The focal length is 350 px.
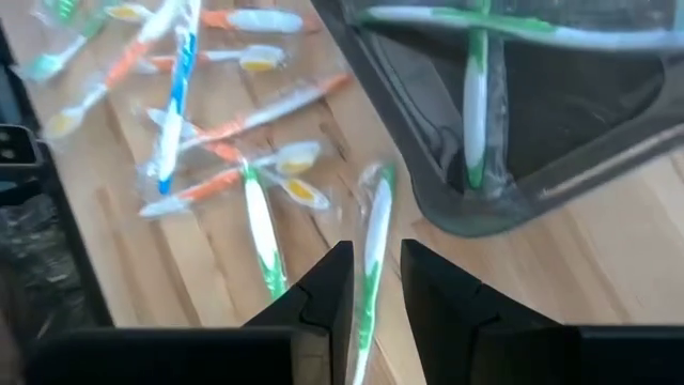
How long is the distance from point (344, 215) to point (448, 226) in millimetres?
66

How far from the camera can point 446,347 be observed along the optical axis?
0.227 feet

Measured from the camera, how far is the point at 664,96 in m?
0.168

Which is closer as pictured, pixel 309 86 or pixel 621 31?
pixel 621 31

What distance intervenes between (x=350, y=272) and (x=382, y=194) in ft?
0.434

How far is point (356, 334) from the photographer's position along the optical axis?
0.222 meters

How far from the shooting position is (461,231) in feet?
0.659

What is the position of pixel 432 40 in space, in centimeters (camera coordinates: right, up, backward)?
(4.9, 8.9, -20.0)

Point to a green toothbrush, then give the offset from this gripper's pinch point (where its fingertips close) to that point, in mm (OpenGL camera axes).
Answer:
(371, 251), offset (4, -18, -106)

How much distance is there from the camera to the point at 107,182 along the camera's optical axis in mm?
304

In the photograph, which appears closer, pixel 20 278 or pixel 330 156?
pixel 330 156

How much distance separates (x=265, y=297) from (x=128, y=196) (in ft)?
0.510

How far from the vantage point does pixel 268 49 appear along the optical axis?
235mm

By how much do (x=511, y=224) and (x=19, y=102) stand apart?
462mm

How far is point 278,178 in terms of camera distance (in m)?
0.235

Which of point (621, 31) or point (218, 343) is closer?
point (218, 343)

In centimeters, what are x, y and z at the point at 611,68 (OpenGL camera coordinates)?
(13.6, 6.4, -17.7)

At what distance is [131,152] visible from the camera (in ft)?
0.960
